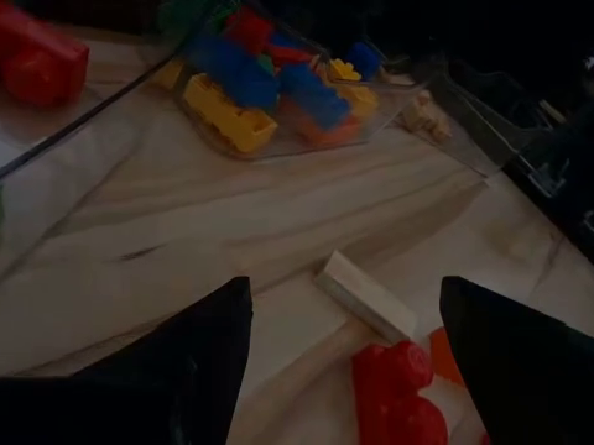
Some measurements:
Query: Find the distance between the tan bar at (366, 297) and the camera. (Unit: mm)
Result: Approx. 274mm
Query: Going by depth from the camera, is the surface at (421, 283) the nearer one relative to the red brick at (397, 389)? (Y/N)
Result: N
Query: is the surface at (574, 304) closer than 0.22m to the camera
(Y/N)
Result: N
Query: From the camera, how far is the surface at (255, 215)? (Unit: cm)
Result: Approx. 29.0cm
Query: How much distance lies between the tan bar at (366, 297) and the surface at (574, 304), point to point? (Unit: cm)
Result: Approx. 37.5cm
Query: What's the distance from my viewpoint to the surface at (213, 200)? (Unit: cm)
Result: Approx. 27.9cm
